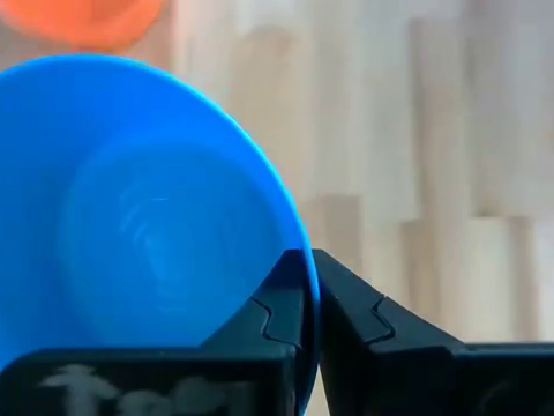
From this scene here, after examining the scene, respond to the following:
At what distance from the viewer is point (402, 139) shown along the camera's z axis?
28.0 centimetres

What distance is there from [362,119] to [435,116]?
0.056 metres

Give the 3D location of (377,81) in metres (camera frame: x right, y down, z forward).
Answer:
(0.076, -0.095, 0.282)

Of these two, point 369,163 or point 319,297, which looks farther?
point 369,163

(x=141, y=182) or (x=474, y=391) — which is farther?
(x=141, y=182)

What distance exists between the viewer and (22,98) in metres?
0.110

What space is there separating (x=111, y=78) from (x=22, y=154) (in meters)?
0.047

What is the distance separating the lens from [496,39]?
0.289m

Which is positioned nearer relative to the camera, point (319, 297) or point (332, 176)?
point (319, 297)

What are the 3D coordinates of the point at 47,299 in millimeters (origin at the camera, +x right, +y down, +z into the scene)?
(-88, 35, 143)

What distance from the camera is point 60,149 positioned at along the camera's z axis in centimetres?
13.1

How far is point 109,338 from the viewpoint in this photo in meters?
0.149

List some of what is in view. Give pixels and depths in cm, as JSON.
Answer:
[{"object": "blue mini bowl", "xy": [84, 232], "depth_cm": 14.7}]

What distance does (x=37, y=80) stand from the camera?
0.105m

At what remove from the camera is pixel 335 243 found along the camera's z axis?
0.273m

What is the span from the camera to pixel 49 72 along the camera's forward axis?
0.103m

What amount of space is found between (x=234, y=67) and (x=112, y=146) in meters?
0.165

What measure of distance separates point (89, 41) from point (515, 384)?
291 millimetres
